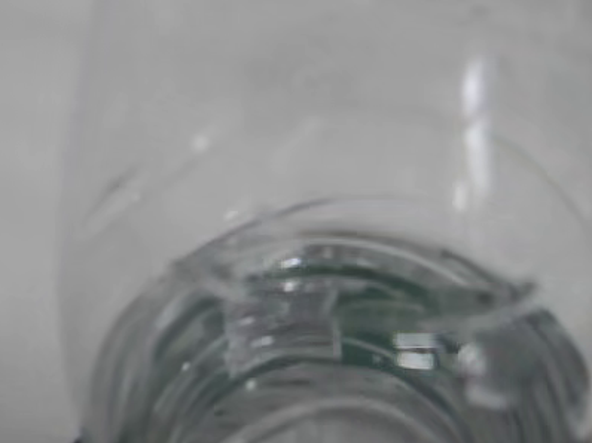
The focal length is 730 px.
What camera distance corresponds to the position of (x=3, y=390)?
176mm

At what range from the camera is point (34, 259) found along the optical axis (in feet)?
0.717

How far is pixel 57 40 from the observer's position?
35.4 cm

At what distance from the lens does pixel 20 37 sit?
13.92 inches

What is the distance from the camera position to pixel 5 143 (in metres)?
0.272

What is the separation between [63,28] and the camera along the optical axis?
14.41 inches

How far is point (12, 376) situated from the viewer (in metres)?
0.180

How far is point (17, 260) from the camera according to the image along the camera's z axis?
217 mm

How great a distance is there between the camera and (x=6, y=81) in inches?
12.37
